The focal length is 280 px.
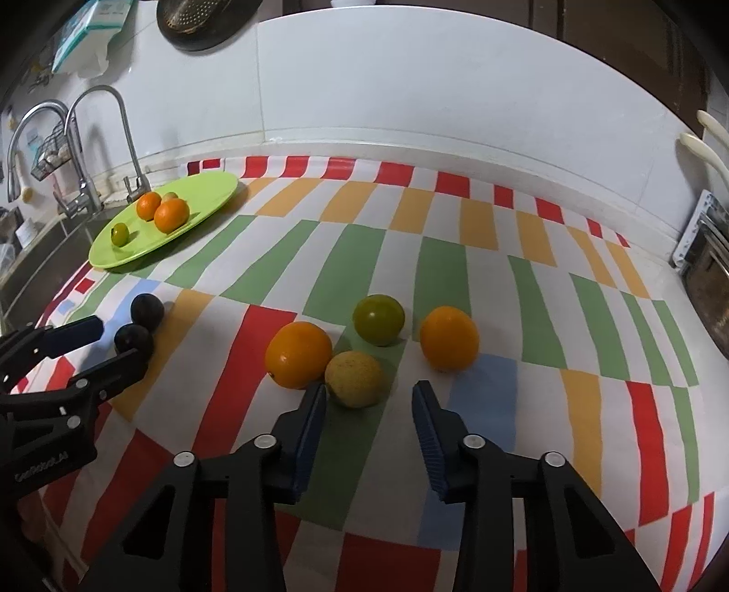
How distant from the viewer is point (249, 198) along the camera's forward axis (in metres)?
0.297

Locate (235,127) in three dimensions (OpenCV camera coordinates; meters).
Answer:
(-0.209, -0.293, 0.334)

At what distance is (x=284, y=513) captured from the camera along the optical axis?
0.317 ft

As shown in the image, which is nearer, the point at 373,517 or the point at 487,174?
the point at 373,517

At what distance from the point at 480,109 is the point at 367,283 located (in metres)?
0.277

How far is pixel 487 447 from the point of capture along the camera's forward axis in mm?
71

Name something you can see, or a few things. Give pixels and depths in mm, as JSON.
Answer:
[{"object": "pale yellow fruit", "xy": [354, 378], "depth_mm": 123}]

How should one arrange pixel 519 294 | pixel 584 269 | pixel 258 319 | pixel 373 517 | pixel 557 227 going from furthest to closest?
pixel 557 227 → pixel 584 269 → pixel 519 294 → pixel 258 319 → pixel 373 517

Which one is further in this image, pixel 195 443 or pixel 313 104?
pixel 313 104

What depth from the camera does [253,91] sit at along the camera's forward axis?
0.940 ft

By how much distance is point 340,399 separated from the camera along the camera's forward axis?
0.412 feet

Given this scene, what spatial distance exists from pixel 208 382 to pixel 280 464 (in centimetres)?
9.6

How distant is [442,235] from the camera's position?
9.53 inches

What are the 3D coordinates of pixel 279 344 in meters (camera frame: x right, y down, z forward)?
(-0.043, 0.015, 0.130)

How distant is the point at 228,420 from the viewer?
0.125 meters

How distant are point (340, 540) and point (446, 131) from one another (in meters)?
0.403

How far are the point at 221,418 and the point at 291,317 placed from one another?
76 millimetres

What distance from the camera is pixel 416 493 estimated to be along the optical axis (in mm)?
106
